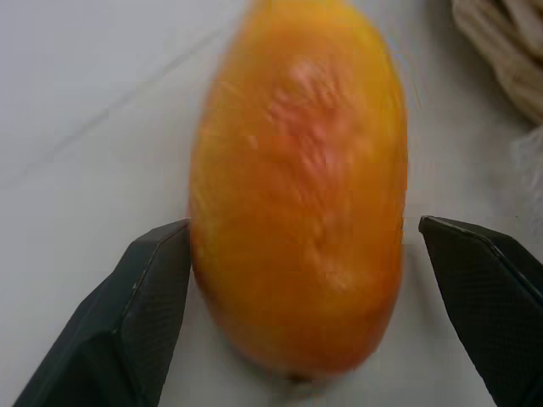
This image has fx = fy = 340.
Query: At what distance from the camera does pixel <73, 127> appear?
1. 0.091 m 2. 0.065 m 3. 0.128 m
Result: 3
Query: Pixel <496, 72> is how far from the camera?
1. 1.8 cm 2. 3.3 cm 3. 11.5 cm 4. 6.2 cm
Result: 3
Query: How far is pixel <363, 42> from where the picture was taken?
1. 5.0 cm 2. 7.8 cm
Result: 2
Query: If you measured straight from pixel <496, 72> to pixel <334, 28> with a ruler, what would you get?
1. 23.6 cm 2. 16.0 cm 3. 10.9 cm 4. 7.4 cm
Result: 4
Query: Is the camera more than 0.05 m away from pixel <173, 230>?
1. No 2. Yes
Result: 2
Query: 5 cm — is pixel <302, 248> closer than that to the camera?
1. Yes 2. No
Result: 2
